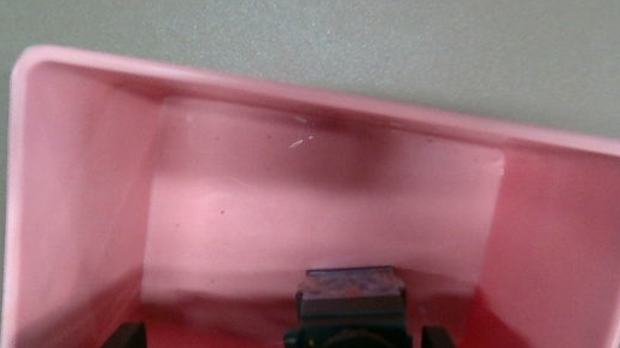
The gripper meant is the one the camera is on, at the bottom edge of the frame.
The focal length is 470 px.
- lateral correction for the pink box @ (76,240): Left
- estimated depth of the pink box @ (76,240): 12 centimetres
